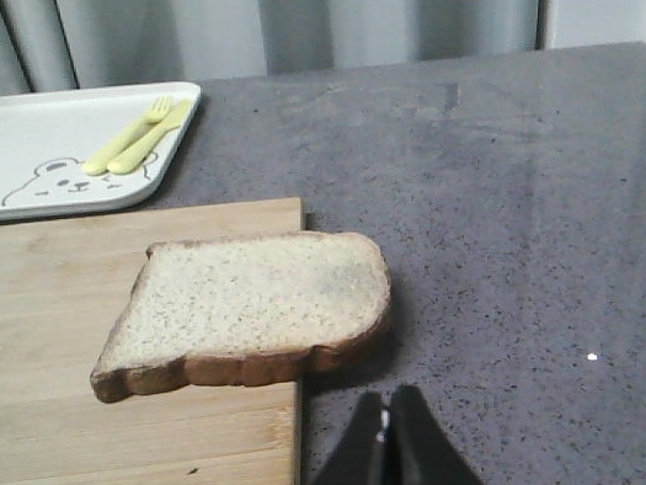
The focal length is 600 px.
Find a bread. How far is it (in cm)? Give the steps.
Location: (266, 309)
Opposite edges: (115, 325), (389, 293)
Size in the image = √((389 - 115)² + (325 - 293)²) = 276 px
Actual size ≈ 13.7 cm
Distance = focal length × actual size / size in the image = 600 × 13.7 / 276 = 29.8 cm
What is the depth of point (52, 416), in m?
0.28
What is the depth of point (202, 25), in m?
0.73
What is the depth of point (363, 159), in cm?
51.5
